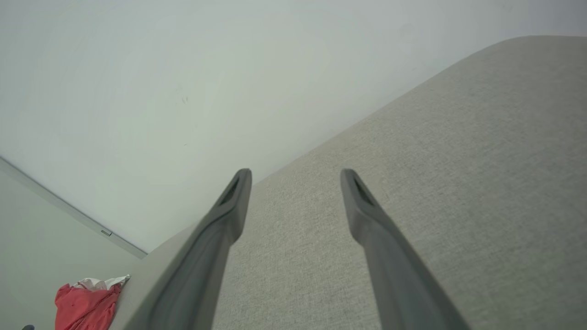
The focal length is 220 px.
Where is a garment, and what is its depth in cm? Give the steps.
Position in the image: (86, 306)
Edge pixels: (57, 306), (115, 306)
Apparent span = 115 - 57 = 58 px
True span ≈ 11.7 cm
Distance = focal length × true span / apparent span = 220 × 11.7 / 58 = 44.4 cm
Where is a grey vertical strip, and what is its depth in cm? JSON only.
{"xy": [86, 223], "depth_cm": 82.7}
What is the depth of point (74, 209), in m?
0.820
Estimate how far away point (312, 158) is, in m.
0.445
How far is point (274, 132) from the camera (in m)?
0.644
